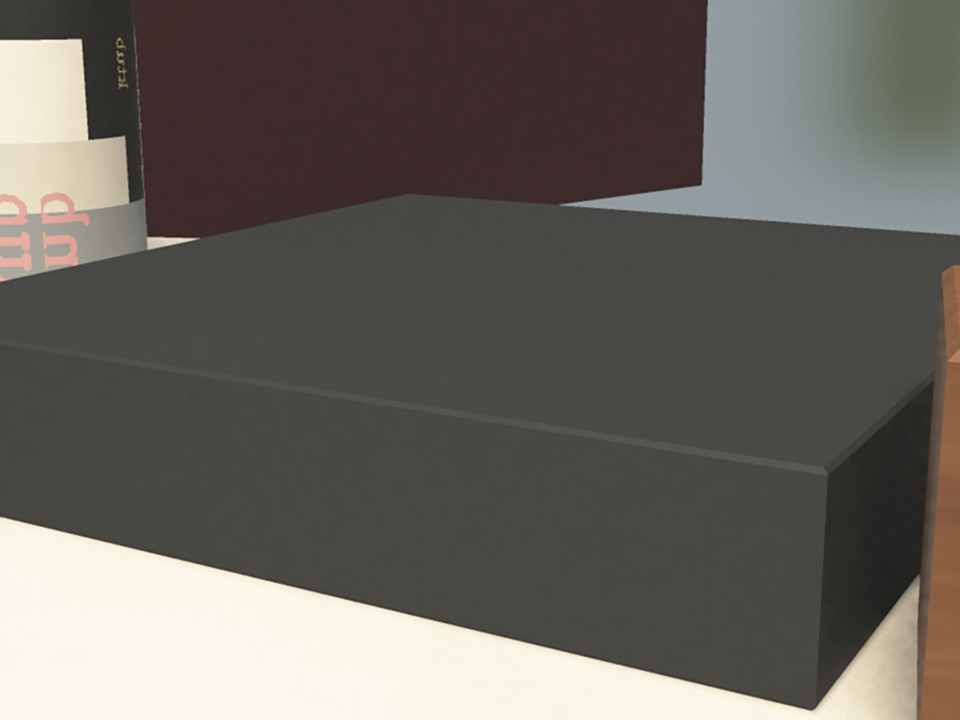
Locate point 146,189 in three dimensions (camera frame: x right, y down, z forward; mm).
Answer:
(-981, -502, 4364)

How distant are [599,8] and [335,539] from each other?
17.792 ft

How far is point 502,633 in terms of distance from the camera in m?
0.23

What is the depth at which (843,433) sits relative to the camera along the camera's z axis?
21.5cm

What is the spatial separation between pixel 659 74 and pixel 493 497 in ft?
18.68

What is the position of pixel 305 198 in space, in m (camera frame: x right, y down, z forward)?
(-0.559, -0.517, 4.750)

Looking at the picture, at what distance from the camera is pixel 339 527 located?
24.4 cm

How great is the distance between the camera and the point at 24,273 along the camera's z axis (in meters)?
0.44

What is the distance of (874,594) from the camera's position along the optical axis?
230 mm

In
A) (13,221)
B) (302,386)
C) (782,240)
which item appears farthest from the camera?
(13,221)

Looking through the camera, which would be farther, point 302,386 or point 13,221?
point 13,221

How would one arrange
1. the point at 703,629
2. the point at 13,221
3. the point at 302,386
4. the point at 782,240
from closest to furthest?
the point at 703,629 < the point at 302,386 < the point at 782,240 < the point at 13,221

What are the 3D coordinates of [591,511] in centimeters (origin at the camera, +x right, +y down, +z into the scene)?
(1.6, 2.2, 21.9)

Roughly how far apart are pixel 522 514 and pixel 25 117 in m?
0.27

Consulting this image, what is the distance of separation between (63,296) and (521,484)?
0.444ft

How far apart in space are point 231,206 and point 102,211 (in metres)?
4.20

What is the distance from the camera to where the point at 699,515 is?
0.21m

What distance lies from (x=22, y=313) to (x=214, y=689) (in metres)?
0.11

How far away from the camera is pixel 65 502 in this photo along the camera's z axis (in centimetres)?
27.6

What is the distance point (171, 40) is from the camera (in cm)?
433.3

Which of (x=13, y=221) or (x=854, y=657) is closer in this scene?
(x=854, y=657)

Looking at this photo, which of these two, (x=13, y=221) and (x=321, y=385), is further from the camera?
(x=13, y=221)

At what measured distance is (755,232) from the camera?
0.40 m
